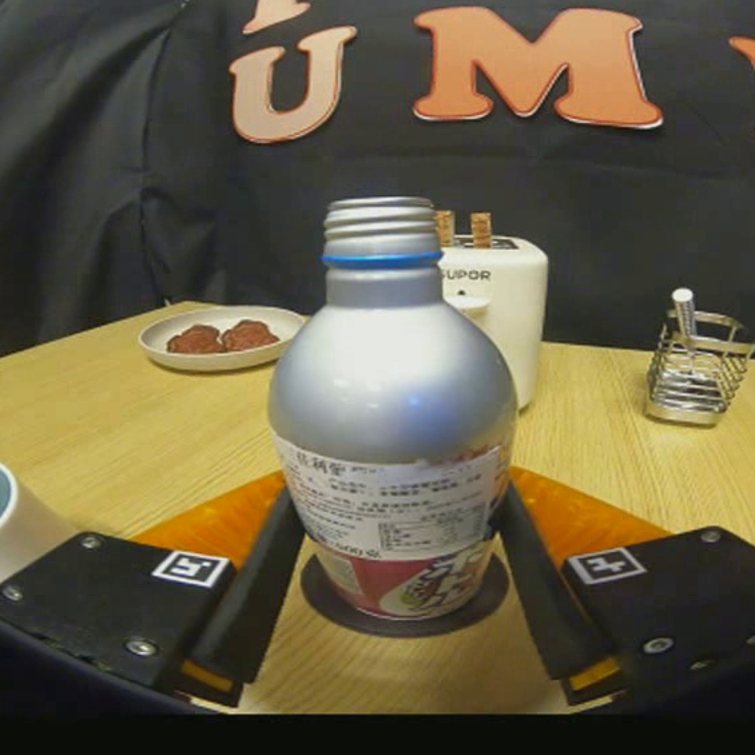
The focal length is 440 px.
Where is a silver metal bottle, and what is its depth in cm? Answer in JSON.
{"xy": [392, 384], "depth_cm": 9.3}
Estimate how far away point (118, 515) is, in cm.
21.5
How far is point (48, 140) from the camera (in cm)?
57.9
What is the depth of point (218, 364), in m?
0.448
